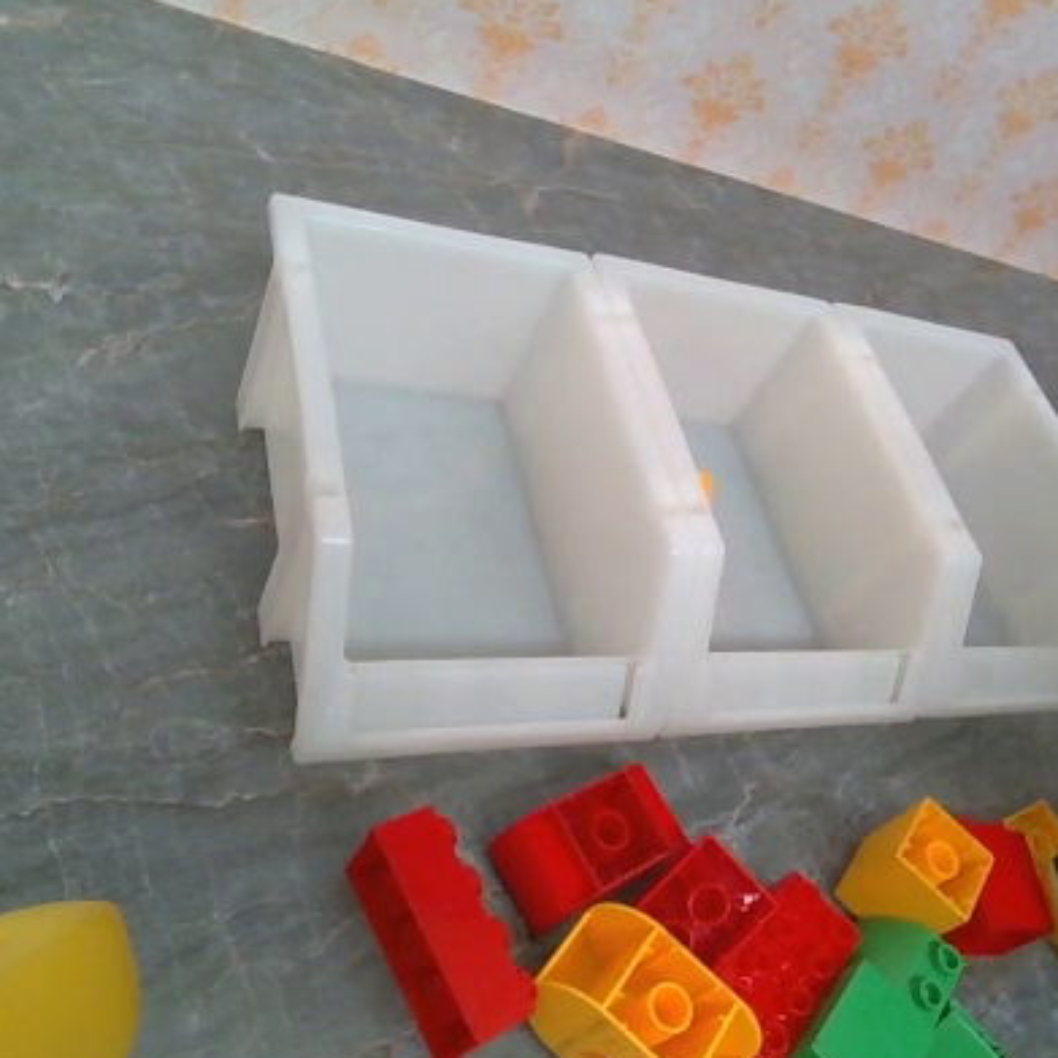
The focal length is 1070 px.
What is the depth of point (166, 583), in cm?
34.0
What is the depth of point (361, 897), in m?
0.308
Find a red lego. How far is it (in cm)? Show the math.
Location: (445, 945)
Opposite edges: (385, 822), (492, 1038)
Size in pixels = sqrt((492 - 385)**2 + (1038 - 822)**2) = 241 px
Physical size ~ 6.3 cm
Depth = focal length * physical size / size in pixels = 1070 * 6.3 / 241 = 28.0 cm
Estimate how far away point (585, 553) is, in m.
0.386
